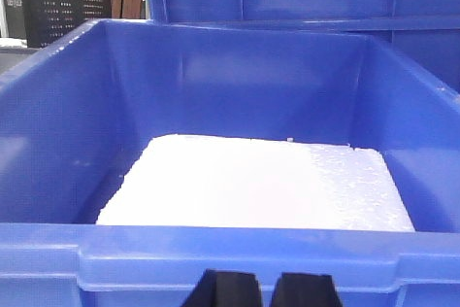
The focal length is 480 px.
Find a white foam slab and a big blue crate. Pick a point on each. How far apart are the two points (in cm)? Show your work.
White foam slab: at (259, 183), depth ≈ 43.1 cm
Big blue crate: at (246, 252), depth ≈ 17.6 cm
Offset in the image plane ≈ 3.5 cm
Depth offset = 43.1 − 17.6 = 25.5 cm
Total distance = √(offset in the image plane² + depth offset²) = √(3.5² + 25.5²) = 25.7 cm
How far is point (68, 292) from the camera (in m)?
0.195
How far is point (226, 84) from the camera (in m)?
0.624
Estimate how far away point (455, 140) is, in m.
0.344
